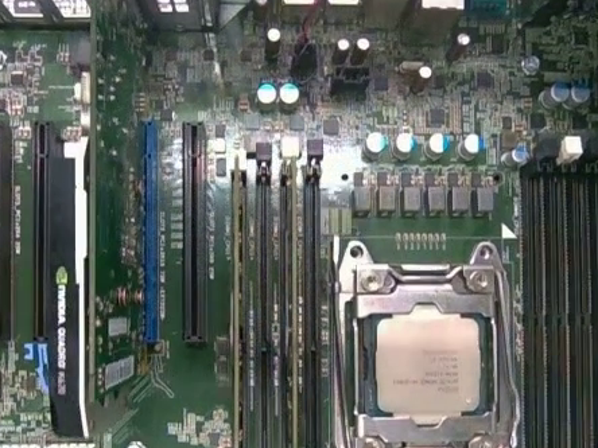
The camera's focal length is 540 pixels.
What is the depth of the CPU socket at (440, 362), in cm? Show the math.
True span ≈ 7.7 cm
Endpoints: (331, 362), (513, 362)
Span in the image = 513 - 331 = 182 px
Distance from the camera = focal length × true span / span in the image = 540 × 7.7 / 182 = 22.8 cm
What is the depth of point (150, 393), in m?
0.223
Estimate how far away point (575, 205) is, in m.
0.226
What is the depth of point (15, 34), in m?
0.224
